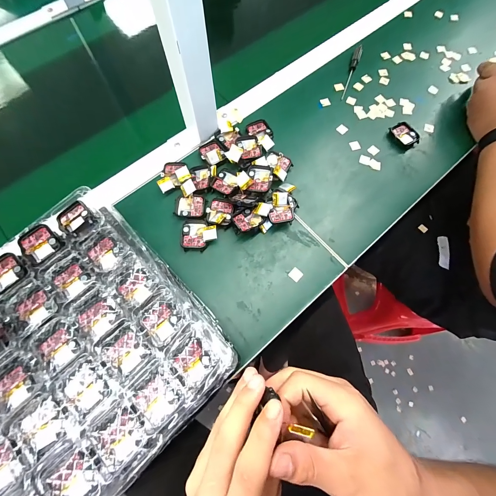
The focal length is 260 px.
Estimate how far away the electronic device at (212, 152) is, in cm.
40.8
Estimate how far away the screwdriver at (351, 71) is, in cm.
47.4
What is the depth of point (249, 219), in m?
0.354
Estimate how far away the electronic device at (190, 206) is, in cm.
37.8
